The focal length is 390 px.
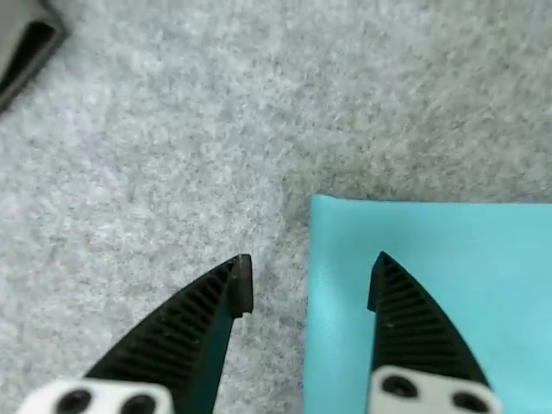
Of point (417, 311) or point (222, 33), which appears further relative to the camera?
point (222, 33)

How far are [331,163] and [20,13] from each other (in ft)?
0.360

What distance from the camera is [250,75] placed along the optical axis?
132mm

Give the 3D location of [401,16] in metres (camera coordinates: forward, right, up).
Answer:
(0.128, 0.044, 0.060)

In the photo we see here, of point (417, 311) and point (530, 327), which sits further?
point (530, 327)

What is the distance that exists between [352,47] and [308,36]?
0.050 ft

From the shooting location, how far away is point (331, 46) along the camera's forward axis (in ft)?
0.426

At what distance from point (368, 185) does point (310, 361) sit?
0.077 meters

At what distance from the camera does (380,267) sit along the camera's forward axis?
116 millimetres

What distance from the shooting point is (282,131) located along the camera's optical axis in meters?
0.138

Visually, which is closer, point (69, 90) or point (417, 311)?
point (417, 311)

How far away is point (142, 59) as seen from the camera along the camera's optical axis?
0.423 ft

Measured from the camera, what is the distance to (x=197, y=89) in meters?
0.132

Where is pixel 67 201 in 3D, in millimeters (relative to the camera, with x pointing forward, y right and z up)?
(144, -73, 0)

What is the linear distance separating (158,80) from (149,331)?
81 mm

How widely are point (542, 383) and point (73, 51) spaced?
8.19 inches

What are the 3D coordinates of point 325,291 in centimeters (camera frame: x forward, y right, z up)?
(15.3, 2.3, -3.4)

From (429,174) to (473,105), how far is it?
2.8 centimetres

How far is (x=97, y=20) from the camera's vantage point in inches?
4.92

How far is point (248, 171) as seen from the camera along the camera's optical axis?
0.142 metres

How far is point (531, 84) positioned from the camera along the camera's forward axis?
0.136 metres
